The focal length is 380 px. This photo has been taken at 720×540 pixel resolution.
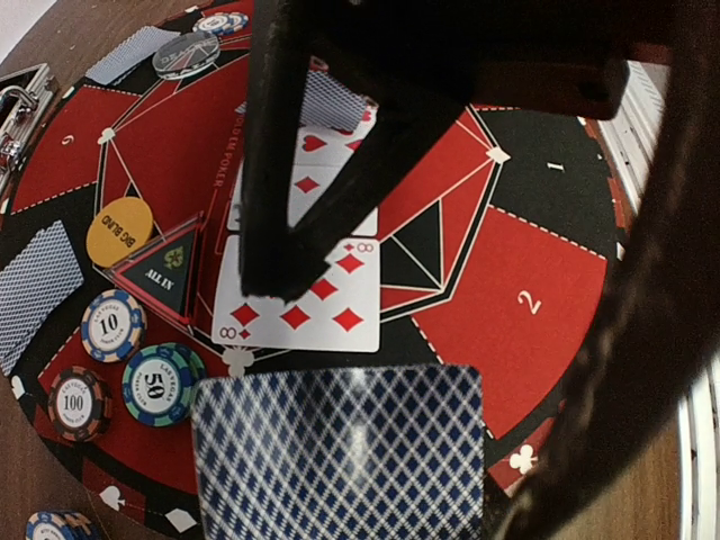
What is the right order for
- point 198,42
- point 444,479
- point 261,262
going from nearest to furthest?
point 444,479 < point 261,262 < point 198,42

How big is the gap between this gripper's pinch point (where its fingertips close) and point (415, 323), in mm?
104

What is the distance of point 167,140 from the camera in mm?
225

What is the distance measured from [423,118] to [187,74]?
0.830ft

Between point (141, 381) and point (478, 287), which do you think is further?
point (478, 287)

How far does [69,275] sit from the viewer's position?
18.2cm

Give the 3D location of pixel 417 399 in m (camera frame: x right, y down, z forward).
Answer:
(0.009, 0.022, 0.069)

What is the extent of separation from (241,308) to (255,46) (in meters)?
0.14

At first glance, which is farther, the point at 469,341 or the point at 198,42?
the point at 198,42

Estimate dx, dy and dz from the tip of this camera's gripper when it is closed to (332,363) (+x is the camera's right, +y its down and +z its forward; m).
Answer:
(-0.020, -0.013, 0.086)

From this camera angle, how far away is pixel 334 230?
0.10 m

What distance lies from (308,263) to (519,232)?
0.16 metres

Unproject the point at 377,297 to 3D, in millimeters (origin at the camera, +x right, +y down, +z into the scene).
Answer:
(3, 8, 193)

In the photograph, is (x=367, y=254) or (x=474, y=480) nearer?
(x=474, y=480)

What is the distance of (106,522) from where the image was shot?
13.8 cm

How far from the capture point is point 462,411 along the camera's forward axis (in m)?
0.07

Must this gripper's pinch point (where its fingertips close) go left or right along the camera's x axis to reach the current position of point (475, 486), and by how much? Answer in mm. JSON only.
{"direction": "right", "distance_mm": 20}

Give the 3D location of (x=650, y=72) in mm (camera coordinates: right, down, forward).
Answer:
(337, -251, 322)

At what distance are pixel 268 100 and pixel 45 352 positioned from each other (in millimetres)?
210

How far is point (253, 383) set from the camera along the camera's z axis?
62 millimetres

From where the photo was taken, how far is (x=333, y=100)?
23.8 cm

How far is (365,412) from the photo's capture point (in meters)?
0.07

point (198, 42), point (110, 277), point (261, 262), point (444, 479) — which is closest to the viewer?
point (444, 479)

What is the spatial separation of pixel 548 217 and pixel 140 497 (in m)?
0.28

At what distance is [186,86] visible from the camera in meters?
0.25

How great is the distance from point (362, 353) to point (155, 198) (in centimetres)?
15.9

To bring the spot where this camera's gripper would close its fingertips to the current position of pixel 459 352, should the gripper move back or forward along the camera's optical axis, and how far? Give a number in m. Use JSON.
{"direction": "forward", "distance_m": 0.093}
